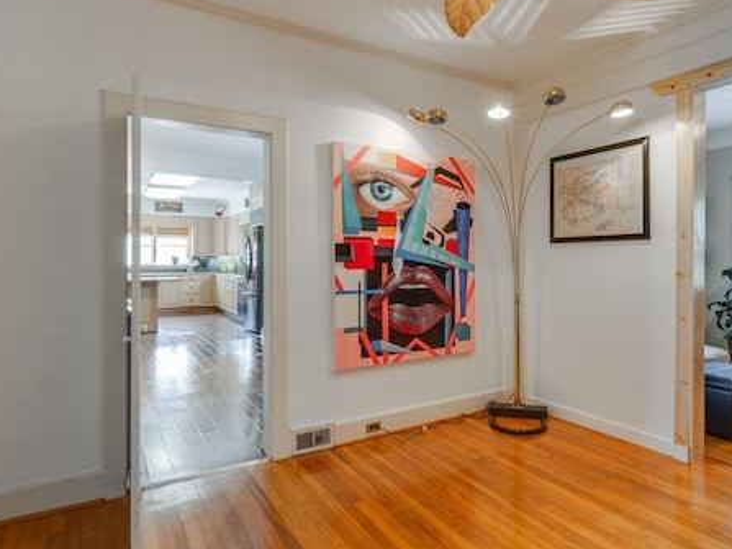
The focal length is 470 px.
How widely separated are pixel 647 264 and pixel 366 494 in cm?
225

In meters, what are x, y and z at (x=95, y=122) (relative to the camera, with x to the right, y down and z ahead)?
(-1.36, -0.78, 2.55)

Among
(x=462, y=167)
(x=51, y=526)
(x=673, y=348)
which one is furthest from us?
(x=462, y=167)

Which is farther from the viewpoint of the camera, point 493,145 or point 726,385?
point 493,145

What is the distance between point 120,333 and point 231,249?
9.15 metres

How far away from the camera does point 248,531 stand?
86.9 inches

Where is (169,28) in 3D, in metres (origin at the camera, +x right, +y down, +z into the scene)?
(-1.07, -1.36, 2.72)

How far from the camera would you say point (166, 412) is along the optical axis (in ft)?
13.0

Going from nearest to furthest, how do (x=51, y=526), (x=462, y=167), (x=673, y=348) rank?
(x=51, y=526), (x=673, y=348), (x=462, y=167)

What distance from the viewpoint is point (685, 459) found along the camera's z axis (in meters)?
2.72

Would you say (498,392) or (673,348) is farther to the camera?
(498,392)

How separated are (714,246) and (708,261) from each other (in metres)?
0.20

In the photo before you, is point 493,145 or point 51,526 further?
point 493,145

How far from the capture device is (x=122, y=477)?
2.59 m

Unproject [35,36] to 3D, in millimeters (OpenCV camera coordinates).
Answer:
(-1590, -1154, 2456)

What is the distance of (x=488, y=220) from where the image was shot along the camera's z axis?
3.78 metres

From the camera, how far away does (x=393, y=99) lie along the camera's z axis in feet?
11.1

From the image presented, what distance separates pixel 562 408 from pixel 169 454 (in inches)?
109

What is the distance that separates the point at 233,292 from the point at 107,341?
771 centimetres

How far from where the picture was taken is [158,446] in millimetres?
3239

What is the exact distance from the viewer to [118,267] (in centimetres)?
259

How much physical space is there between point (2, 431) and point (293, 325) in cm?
147

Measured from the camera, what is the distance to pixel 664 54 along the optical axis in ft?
9.27
